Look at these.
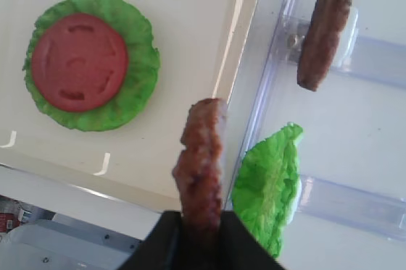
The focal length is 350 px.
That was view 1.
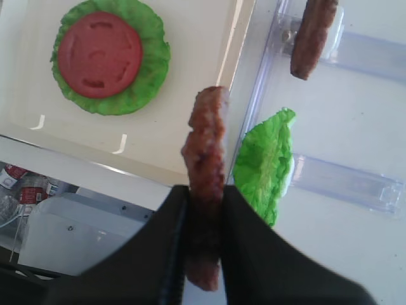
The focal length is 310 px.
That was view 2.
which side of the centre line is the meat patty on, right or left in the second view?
right
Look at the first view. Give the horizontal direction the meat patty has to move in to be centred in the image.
left
